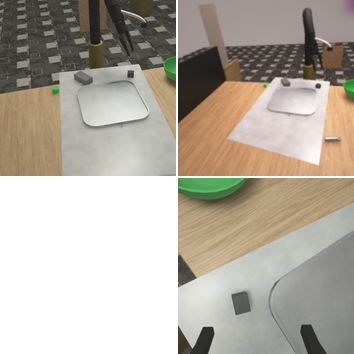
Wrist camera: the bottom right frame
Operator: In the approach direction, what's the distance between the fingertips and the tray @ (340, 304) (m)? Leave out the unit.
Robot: 0.148
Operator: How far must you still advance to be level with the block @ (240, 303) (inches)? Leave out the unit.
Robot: 3.8
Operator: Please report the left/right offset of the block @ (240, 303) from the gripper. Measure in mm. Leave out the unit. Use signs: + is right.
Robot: -27
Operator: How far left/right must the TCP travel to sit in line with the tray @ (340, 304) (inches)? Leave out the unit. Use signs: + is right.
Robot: 7.0
